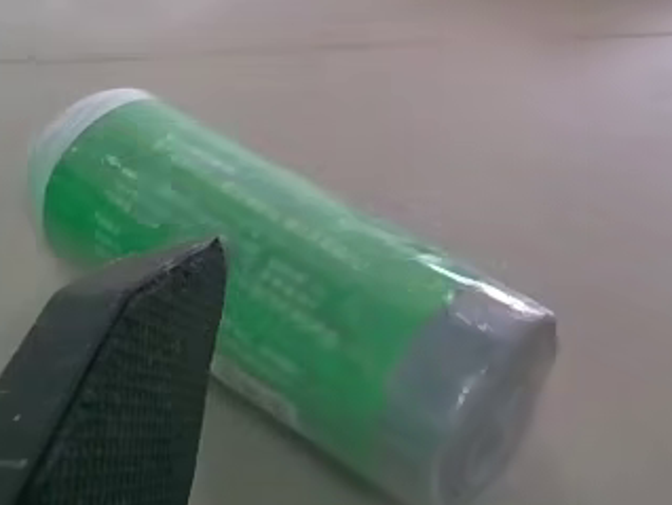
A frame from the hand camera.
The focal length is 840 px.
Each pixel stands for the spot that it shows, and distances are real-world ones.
Question: From the spot at (75, 286), how far is the spot at (60, 233)? Round it.
Answer: 6in

Question: Roughly how much farther back than the spot at (75, 286) is the spot at (60, 233)? Round it.
Answer: 6in

Question: What depth would a depth sensor at the camera report for the spot at (208, 227)? Round it.
Answer: 8in

Question: please estimate depth for the spot at (480, 499)
Round it.
Answer: 8in

Question: The spot at (313, 362): more than 10in from the lens or not?
Answer: nope

Question: What depth does the camera see the spot at (408, 258) at? Round it.
Answer: 7in

Question: depth from camera for the spot at (294, 410)
Round it.
Answer: 7in

